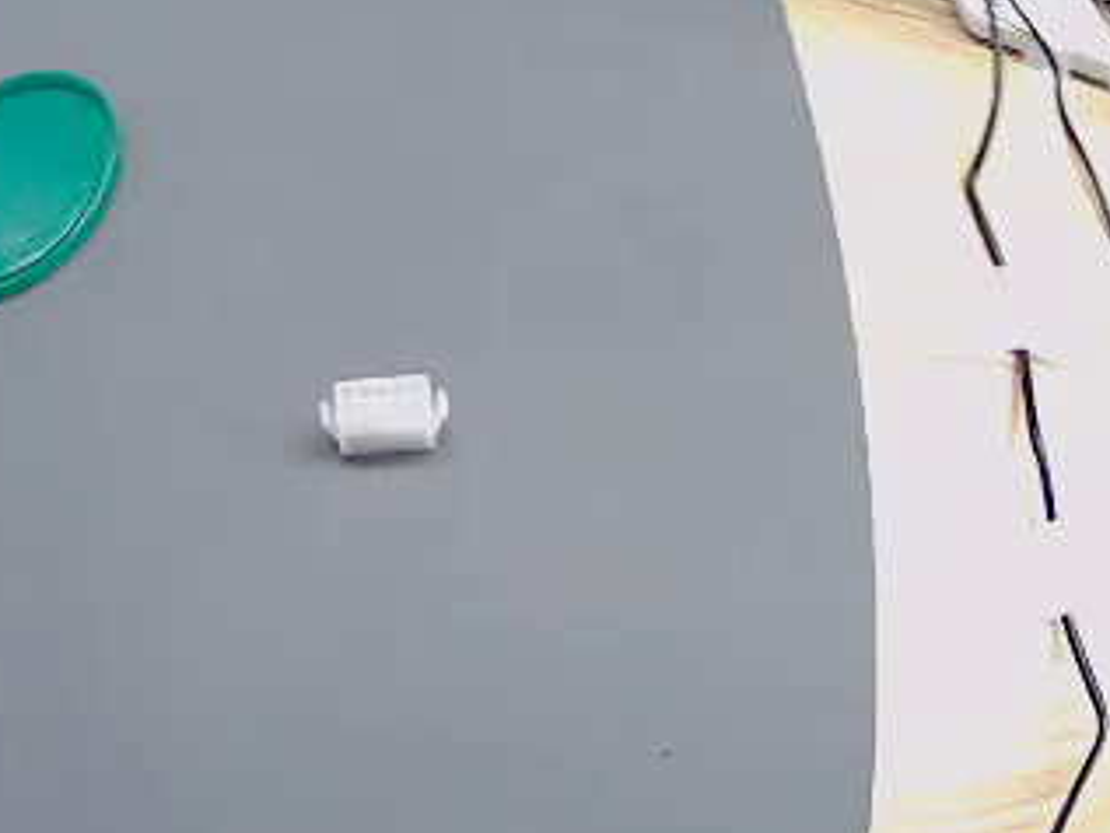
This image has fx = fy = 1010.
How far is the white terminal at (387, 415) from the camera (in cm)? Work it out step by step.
True size ~ 3.0 cm
Edges: (320, 421), (445, 410)
Apparent size = sqrt((445 - 320)**2 + (421 - 410)**2) = 125 px
Distance from the camera = focal length * true size / apparent size = 1010 * 3.0 / 125 = 24.2 cm
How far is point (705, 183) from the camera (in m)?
0.287
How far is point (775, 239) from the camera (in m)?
0.281
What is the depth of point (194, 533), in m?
0.247
